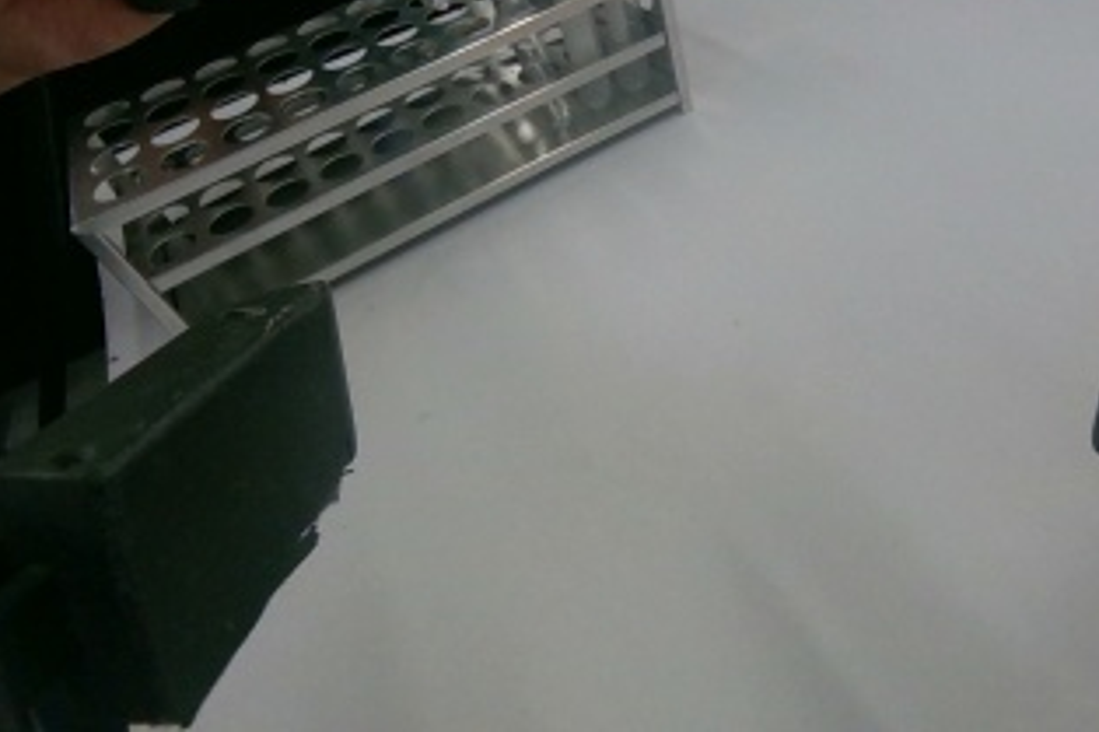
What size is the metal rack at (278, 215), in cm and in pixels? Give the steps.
True span ≈ 24.2 cm
Edges: (90, 246), (670, 2)
Span in pixels = √((670 - 90)² + (246 - 2)²) = 629 px
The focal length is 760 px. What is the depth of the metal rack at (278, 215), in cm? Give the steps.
Distance from the camera = focal length × true span / span in pixels = 760 × 24.2 / 629 = 29.2 cm
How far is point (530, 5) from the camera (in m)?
0.313
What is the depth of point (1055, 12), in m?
0.371
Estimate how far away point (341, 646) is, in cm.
20.8
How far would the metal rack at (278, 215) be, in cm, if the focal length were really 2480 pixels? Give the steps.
Distance from the camera = focal length × true span / span in pixels = 2480 × 24.2 / 629 = 95.4 cm
